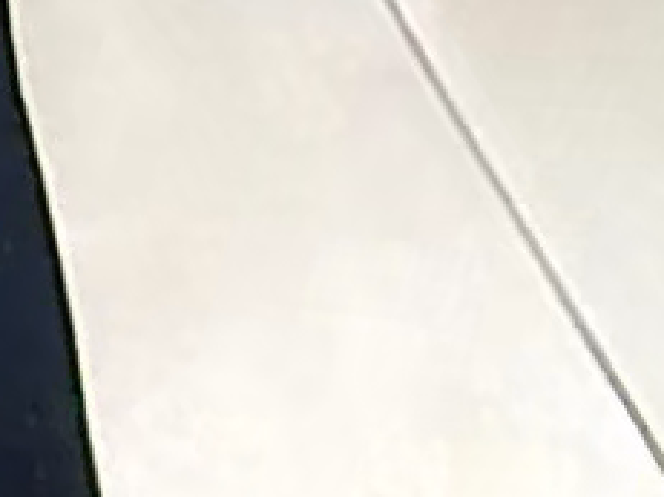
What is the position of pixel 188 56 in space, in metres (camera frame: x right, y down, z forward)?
(-0.061, -0.081, 0.772)

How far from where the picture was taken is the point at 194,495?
571 mm

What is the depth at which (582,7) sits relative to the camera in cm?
90.7

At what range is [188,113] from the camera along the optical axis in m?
0.737

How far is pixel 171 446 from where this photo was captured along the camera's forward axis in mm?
588

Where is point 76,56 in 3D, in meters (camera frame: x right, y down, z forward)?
(-0.107, -0.080, 0.760)

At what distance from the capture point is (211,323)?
2.118 ft

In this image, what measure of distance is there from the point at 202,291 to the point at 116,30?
0.551ft

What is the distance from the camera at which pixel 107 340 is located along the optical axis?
2.066 ft

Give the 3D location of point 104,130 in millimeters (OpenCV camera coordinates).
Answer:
(-90, -46, 718)

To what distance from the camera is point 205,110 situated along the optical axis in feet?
2.433

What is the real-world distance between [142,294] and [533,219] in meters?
0.165

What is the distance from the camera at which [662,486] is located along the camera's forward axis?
0.586 metres

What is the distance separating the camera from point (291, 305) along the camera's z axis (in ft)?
2.158
